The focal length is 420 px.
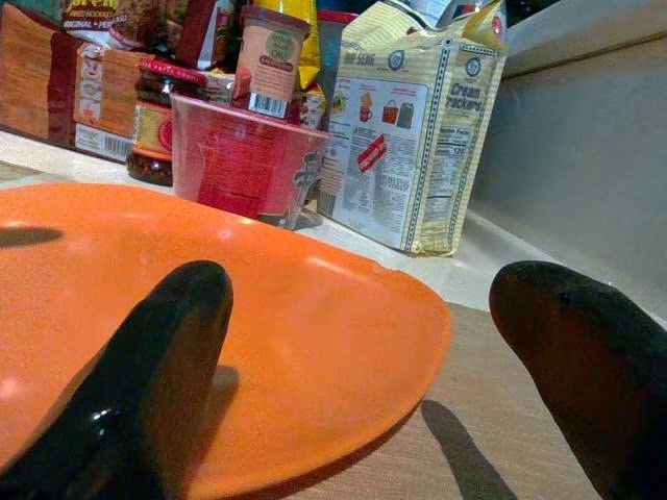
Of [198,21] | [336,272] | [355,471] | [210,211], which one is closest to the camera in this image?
[355,471]

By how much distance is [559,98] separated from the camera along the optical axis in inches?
14.84

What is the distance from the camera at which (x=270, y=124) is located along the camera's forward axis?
0.288 metres

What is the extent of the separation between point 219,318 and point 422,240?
30.6cm

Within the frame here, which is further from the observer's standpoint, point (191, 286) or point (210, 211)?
point (210, 211)

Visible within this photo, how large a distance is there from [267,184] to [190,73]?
0.489 ft

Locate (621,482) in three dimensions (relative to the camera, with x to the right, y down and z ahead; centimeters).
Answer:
(4.6, 3.8, 6.8)

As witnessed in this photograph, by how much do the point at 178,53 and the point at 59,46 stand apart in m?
0.113

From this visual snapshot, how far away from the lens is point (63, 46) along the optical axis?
0.406 metres

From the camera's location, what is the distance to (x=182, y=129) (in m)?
0.305

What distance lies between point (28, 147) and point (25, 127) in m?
0.044

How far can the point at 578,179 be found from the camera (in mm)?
326

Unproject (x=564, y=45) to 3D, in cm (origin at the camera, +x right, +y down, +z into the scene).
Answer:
(19.3, -16.8, 35.0)

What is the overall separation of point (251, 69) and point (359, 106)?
0.341ft

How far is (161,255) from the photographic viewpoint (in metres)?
0.209

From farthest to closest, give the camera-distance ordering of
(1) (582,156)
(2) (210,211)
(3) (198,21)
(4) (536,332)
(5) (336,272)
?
(3) (198,21), (1) (582,156), (2) (210,211), (5) (336,272), (4) (536,332)

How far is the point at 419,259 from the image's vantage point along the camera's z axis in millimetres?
371

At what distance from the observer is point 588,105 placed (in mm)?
334

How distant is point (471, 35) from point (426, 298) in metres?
0.228

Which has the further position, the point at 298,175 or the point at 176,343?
the point at 298,175

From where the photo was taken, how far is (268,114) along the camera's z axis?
0.343m

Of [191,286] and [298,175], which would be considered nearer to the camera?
[191,286]

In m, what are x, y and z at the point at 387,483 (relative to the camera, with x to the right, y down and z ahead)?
(0.014, 0.064, 0.113)
